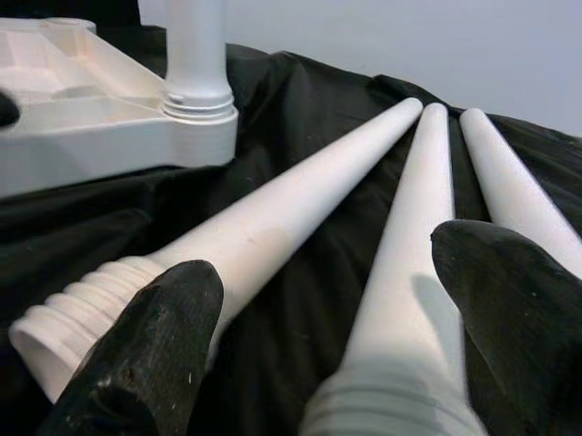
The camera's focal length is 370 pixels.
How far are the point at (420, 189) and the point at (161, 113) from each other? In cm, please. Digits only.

16.1

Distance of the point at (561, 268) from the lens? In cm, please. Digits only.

6.8

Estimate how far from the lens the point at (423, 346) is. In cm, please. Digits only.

11.0

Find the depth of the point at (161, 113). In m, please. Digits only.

0.228

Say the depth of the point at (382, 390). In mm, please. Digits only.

96

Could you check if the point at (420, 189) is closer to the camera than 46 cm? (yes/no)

yes

